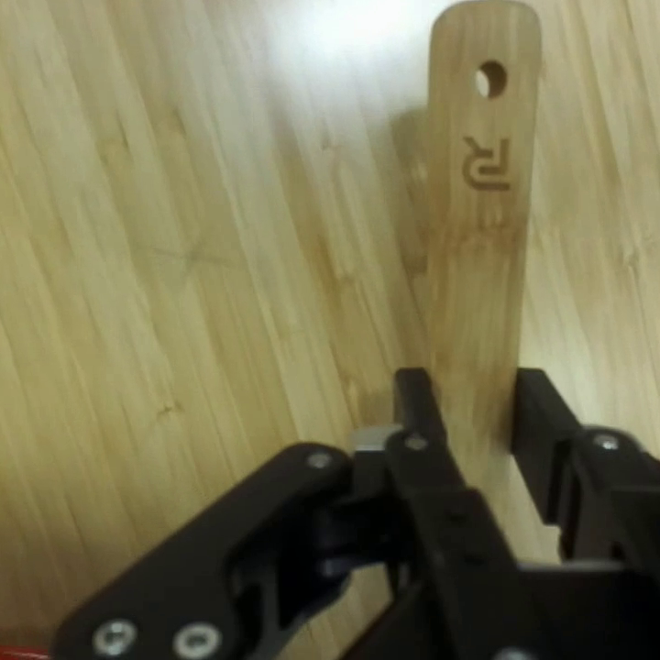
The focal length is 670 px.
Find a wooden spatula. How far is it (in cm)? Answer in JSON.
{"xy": [483, 202], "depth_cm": 14.2}
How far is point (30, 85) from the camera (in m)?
0.184
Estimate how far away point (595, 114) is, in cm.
19.7
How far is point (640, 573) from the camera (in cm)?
9.1
